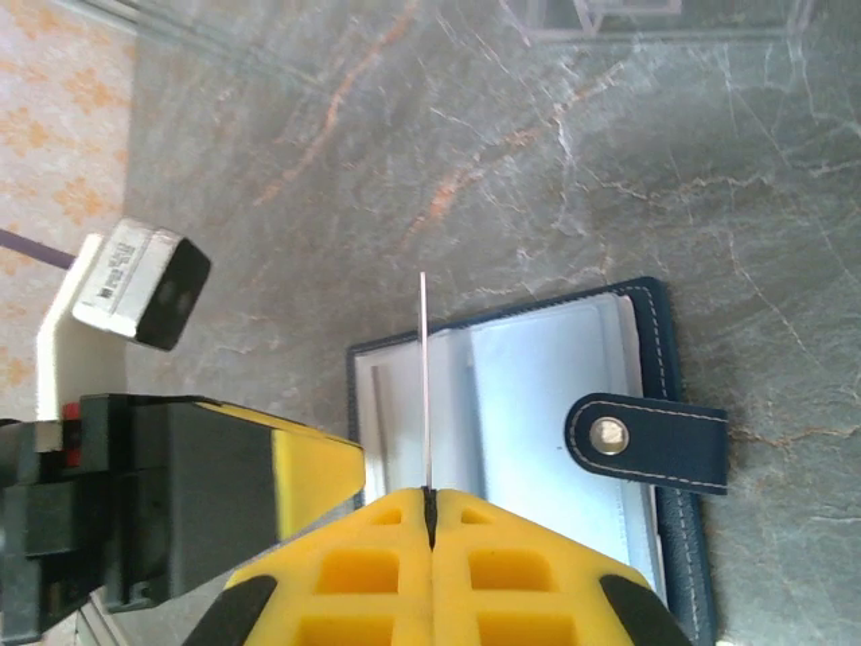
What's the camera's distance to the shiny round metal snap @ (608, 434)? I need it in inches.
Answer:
5.6
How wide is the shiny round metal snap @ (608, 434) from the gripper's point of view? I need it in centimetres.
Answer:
1.0
